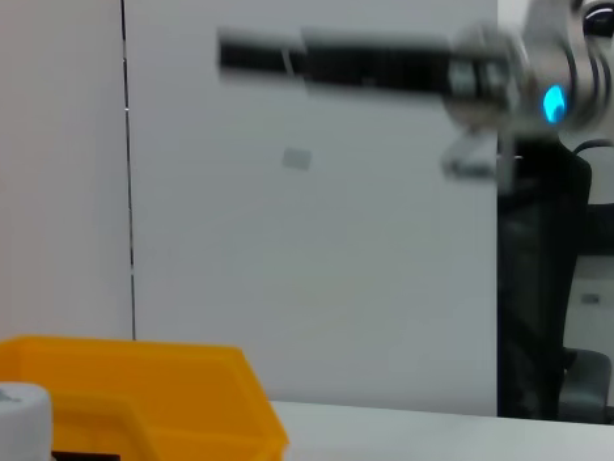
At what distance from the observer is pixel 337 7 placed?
0.823 m

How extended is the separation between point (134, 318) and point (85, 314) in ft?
0.310

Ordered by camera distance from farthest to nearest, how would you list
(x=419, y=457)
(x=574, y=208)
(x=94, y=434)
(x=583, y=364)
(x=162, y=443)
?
(x=574, y=208)
(x=583, y=364)
(x=419, y=457)
(x=162, y=443)
(x=94, y=434)

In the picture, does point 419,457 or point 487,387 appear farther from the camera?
point 487,387

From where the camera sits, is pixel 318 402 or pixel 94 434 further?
pixel 318 402

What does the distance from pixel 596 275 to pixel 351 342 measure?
1669mm

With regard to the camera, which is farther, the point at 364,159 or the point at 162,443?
the point at 364,159

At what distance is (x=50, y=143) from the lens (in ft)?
2.452

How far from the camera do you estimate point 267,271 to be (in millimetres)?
853

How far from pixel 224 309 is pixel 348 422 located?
0.628ft

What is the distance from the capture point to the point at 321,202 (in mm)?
837

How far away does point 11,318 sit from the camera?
69.1 cm

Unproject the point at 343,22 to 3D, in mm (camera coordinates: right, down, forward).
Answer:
(36, -210, 822)

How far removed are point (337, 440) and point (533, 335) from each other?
0.853m

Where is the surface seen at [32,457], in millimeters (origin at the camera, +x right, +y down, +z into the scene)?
(-62, 51, 175)

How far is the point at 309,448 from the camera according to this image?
689 millimetres

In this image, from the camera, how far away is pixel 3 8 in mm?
688

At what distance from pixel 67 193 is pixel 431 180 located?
36.1 cm

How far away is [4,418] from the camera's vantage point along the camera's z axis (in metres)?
0.170

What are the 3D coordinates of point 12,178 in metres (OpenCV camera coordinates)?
(-0.260, -0.046, 0.695)

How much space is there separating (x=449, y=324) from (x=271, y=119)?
0.280 meters

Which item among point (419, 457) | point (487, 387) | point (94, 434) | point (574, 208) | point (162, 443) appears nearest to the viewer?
point (94, 434)

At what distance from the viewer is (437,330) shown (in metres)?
0.818
